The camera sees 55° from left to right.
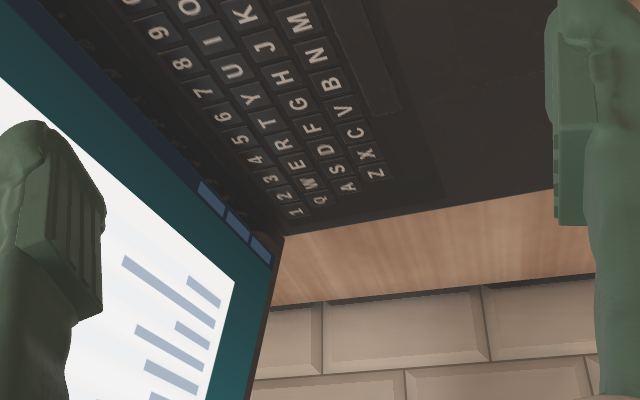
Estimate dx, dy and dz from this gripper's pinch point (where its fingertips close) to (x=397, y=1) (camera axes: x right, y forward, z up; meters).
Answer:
(0.037, 0.129, 0.066)

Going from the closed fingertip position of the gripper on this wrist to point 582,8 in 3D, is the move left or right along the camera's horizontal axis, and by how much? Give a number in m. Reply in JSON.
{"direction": "right", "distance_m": 0.050}

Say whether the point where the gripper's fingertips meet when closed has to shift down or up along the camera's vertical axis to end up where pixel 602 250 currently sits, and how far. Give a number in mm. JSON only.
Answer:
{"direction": "down", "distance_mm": 25}

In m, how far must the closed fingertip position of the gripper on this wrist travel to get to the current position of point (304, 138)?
0.208

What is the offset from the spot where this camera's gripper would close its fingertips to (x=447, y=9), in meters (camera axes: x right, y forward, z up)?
(0.059, 0.133, 0.064)

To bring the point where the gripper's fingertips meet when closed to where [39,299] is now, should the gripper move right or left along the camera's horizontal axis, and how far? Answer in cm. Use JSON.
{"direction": "left", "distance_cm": 4.3}

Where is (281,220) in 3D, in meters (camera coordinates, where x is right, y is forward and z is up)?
(-0.026, 0.421, -0.014)

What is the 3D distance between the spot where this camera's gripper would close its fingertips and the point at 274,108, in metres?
0.190

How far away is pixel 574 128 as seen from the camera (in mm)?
92

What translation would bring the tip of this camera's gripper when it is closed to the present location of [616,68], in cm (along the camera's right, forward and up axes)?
(5.2, -3.4, 0.3)

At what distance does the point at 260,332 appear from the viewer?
0.402 m

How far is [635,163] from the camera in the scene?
0.085m

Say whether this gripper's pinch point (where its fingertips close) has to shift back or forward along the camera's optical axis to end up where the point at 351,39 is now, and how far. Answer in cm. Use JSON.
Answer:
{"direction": "forward", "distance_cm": 14.6}

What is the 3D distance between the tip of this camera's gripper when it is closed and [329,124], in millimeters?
201

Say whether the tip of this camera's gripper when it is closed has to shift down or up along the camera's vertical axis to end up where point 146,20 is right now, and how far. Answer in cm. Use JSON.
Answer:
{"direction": "up", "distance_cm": 6.0}

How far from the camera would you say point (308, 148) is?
0.352 meters

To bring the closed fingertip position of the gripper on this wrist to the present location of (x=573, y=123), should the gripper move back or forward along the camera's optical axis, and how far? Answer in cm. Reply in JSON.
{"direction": "back", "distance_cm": 4.2}

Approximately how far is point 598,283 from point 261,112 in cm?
26.1

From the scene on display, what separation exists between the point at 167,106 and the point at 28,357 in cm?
24.0

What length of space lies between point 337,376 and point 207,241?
261 mm
